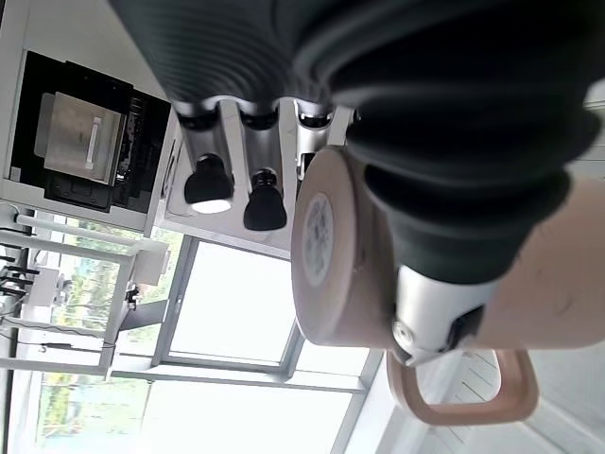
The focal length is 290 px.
Tell which is farther away: the surface at 498,259 or the surface at 583,321. When the surface at 498,259 and the surface at 583,321 are compared by camera distance, the farther is the surface at 583,321.
So how far away from us is the surface at 277,203 in this picture (centimeters)? A rough figure will do. From where the picture was taken, the surface at 277,203 is about 14 centimetres away.
In terms of depth, which comes first from the camera: the surface at 122,113 or the surface at 356,177? Between the surface at 122,113 and the surface at 356,177, the one closer to the camera is the surface at 356,177.
What is the direct line distance between the surface at 122,113 and the surface at 498,259 (centimeters)? A rough figure will do. The distance of the surface at 122,113 from the surface at 498,259 is about 136 centimetres.
Depth to the surface at 338,94, please. [centimeters] A rough figure will do. Looking through the camera, the surface at 338,94 is about 6 centimetres away.
Next, the distance between the surface at 583,321 and the surface at 356,177. [centimeters] A rough figure will do. The vector from the surface at 583,321 to the surface at 356,177 has a length of 10 centimetres.
